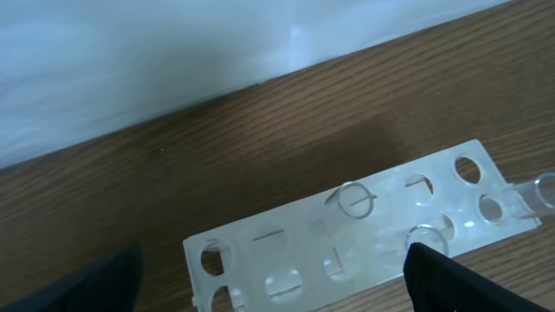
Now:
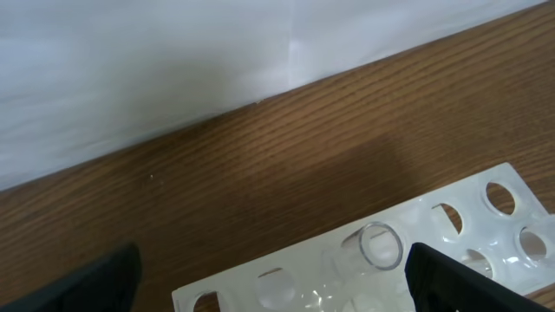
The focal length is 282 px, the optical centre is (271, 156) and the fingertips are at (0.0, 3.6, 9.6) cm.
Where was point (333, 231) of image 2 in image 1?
[319, 194]
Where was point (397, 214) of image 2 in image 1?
[375, 181]
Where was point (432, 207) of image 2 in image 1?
[413, 180]
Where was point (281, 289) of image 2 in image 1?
[275, 245]
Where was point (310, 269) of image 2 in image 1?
[301, 225]
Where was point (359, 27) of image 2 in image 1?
[357, 14]
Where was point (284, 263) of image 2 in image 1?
[278, 219]
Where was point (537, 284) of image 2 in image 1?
[489, 239]
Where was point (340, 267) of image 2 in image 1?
[324, 221]
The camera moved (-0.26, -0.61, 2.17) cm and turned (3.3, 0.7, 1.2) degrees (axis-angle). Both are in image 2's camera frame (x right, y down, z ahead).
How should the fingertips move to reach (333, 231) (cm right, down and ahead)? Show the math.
Same point in image 1: (319, 194)
Lens distortion: small
With the camera's turn undone = (319, 194) rotated by (-3.3, -0.7, -1.2) degrees = (317, 210)
Shift in y = 210 - 231 = -21 px
Pixels from centre = 210 - 156 = 54 px
Depth = (focal length * move down - pixels from centre * move ahead) / shift = (282 * (-0.61) - 54 * 2.17) / (-21) = (-172.02 - 117.18) / (-21) = -289.2 / (-21) = 13.8 cm
Right of the camera = (x - centre x) * depth / focal length = (333 - 271) * 13.8 / 282 = 3.0 cm
Down from the camera = (y - centre y) * depth / focal length = (231 - 156) * 13.8 / 282 = 3.7 cm
From the fingertips = (right, down, depth) - fingertips = (3.0, 3.7, 13.8) - (0.0, 3.6, 9.6) = (3.0, 0.1, 4.2) cm
Would the fingertips close on that exact spot? no
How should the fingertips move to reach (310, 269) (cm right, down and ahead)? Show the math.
Same point in image 1: (301, 225)
Lens distortion: small
With the camera's turn undone = (301, 225) rotated by (-3.3, -0.7, -1.2) degrees = (300, 242)
Shift in y = 242 - 269 = -27 px
Pixels from centre = 242 - 156 = 86 px
Depth = (focal length * move down - pixels from centre * move ahead) / shift = (282 * (-0.61) - 86 * 2.17) / (-27) = (-172.02 - 186.62) / (-27) = -358.64 / (-27) = 13.3 cm
Right of the camera = (x - centre x) * depth / focal length = (310 - 271) * 13.3 / 282 = 1.8 cm
Down from the camera = (y - centre y) * depth / focal length = (269 - 156) * 13.3 / 282 = 5.3 cm
From the fingertips = (right, down, depth) - fingertips = (1.8, 5.3, 13.3) - (0.0, 3.6, 9.6) = (1.8, 1.7, 3.7) cm
Would the fingertips close on that exact spot? no
